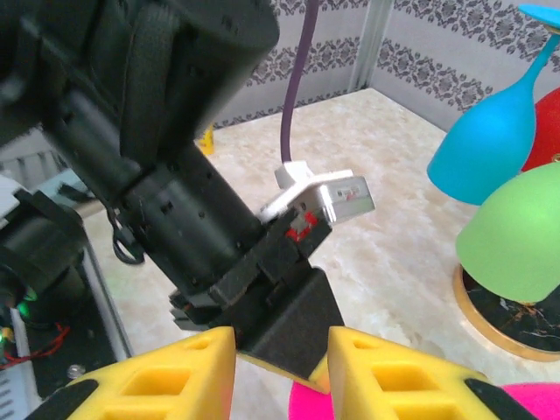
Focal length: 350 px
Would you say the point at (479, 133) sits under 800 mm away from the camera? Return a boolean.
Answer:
true
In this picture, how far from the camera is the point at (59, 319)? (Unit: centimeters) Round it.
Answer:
36 cm
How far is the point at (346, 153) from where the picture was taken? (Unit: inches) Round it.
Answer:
26 in
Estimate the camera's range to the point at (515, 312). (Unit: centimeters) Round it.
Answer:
41 cm
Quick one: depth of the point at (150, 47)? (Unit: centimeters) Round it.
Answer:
11 cm
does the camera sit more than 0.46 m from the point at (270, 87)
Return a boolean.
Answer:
true
